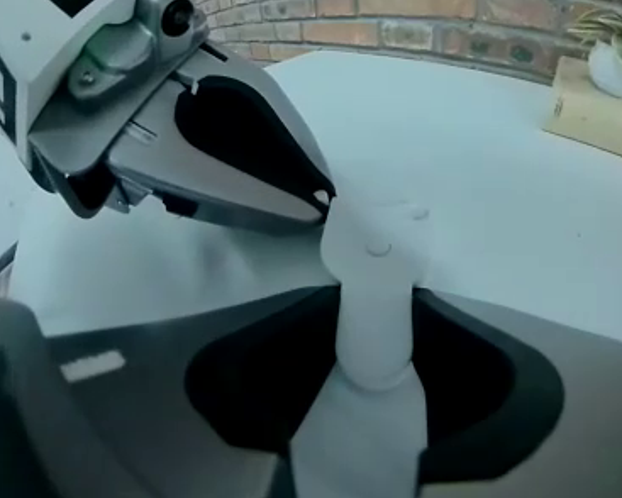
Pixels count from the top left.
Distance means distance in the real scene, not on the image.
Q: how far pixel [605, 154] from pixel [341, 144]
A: About 237 mm.
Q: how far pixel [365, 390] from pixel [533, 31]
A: About 408 mm.
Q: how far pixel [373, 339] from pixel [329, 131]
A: About 189 mm.
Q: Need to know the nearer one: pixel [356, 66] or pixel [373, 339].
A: Pixel [373, 339].
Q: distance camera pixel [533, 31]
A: About 159 mm.
